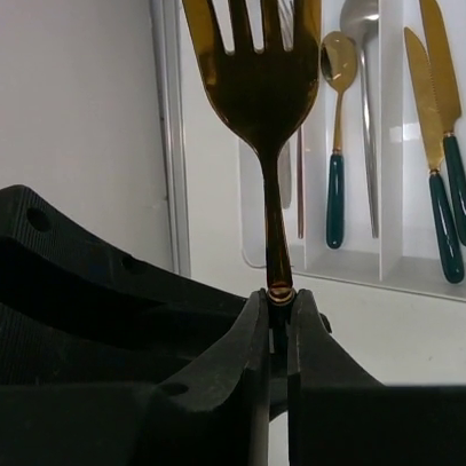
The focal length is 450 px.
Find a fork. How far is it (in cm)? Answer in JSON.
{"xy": [261, 92], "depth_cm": 11.6}
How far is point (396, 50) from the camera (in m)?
0.349
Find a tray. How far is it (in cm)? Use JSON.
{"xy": [399, 260], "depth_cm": 37.2}
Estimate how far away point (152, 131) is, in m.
0.696
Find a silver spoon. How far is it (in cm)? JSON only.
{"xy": [361, 14], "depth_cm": 36.1}
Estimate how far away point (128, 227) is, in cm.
67.7
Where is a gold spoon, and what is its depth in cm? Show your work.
Pixel: (338, 60)
Opposite edges: (338, 31), (338, 247)
Size in pixels = 247 - 31 = 216 px
Physical size ~ 18.4 cm
Distance = focal length * physical size / size in pixels = 450 * 18.4 / 216 = 38.3 cm
